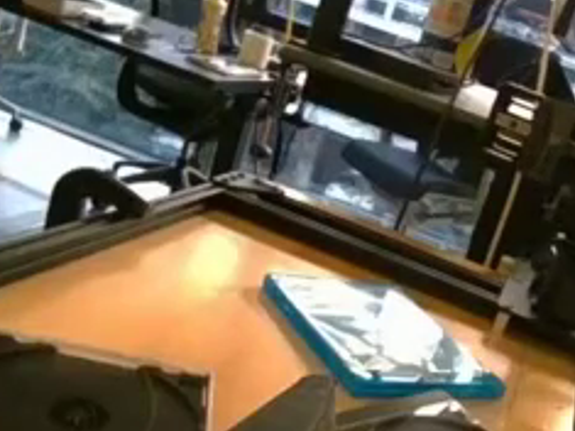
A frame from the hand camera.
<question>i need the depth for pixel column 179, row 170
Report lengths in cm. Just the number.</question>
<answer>335.0</answer>
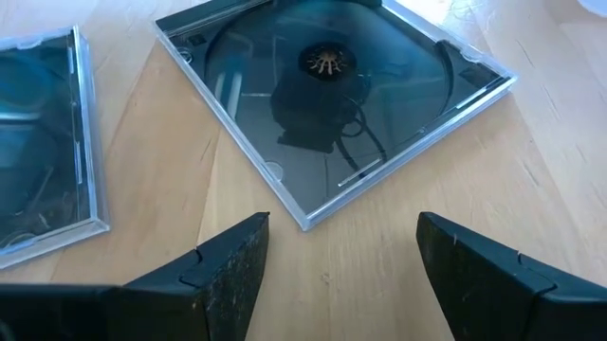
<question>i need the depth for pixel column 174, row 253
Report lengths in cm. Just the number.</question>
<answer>10.9</answer>
